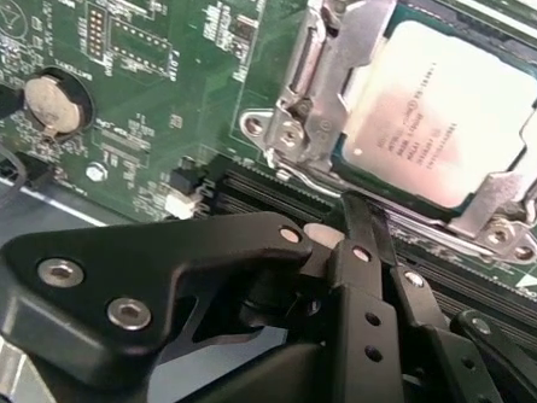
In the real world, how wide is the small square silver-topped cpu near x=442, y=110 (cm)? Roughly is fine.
5

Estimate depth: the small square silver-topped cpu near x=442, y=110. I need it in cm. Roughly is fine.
12

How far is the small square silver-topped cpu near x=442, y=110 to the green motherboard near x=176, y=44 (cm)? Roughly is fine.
8

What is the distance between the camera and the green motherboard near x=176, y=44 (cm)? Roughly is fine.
14

